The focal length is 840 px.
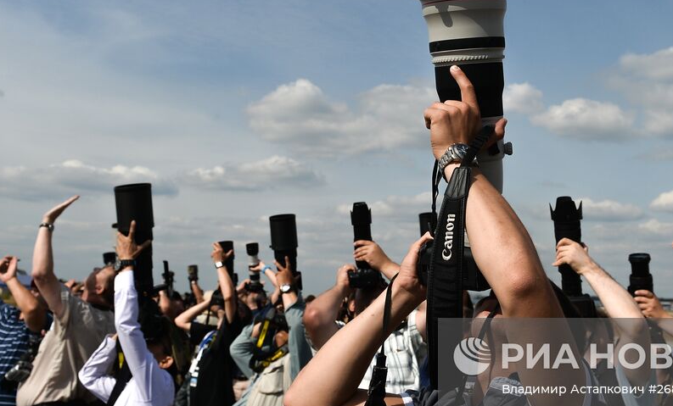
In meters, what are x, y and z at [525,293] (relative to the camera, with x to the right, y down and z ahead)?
(0.46, 0.22, 2.01)

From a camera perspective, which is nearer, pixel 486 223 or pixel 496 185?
pixel 486 223

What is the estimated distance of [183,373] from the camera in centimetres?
1272

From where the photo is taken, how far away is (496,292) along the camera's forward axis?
204 cm

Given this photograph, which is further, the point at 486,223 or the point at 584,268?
the point at 584,268

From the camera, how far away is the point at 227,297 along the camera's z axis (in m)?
7.88

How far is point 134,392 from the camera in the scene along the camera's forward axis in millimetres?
5531

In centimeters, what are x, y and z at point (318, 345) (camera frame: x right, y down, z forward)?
(-8, 70, 426)

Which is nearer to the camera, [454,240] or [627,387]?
[454,240]

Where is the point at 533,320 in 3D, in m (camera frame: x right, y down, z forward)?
(0.49, 0.29, 2.07)

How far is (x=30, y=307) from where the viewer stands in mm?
6701

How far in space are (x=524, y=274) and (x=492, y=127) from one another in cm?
63

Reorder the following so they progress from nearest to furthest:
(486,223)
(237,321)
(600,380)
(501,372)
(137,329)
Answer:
(486,223) → (501,372) → (600,380) → (137,329) → (237,321)

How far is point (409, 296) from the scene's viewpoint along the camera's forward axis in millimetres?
2620

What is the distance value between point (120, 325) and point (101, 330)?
154 cm

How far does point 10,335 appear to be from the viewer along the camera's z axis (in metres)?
7.22

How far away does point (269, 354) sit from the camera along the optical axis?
7648 mm

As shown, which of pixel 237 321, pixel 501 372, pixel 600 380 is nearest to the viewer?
pixel 501 372

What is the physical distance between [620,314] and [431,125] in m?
1.70

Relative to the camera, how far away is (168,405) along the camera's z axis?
5.81 m

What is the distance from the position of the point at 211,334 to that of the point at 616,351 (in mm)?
5642

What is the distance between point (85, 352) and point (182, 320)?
4328mm

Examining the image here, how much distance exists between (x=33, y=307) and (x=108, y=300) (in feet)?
3.40
